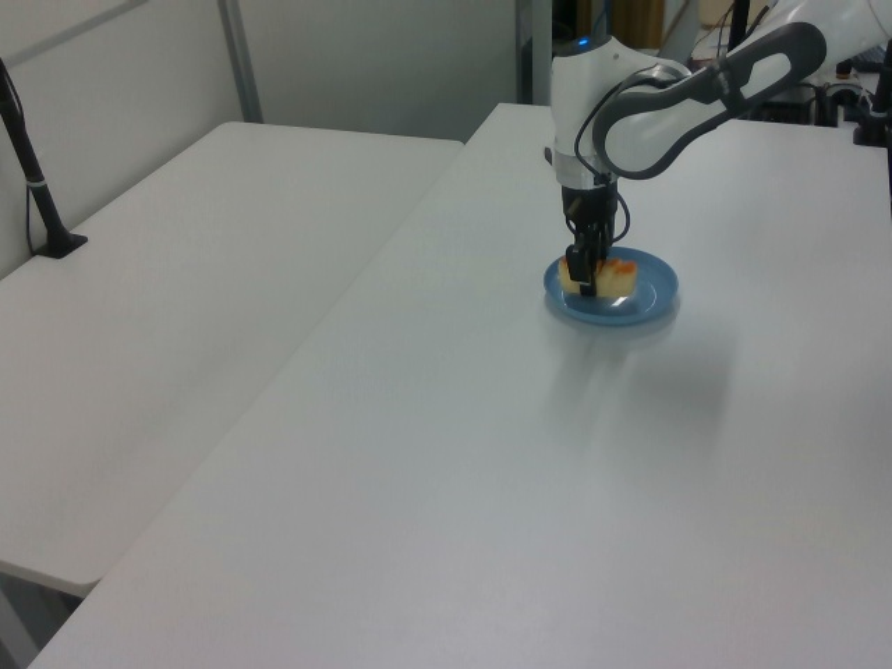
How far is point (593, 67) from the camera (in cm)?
101.6
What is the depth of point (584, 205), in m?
1.129
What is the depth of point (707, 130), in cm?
93.2
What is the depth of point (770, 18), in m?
0.888
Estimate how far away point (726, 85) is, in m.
0.899
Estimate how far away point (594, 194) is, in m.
1.117
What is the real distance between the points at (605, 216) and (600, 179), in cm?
6.2
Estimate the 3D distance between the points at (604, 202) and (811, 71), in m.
0.316
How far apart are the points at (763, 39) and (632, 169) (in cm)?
18.9
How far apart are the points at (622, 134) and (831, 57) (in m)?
0.223
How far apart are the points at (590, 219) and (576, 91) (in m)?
0.180
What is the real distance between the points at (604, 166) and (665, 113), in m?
0.165
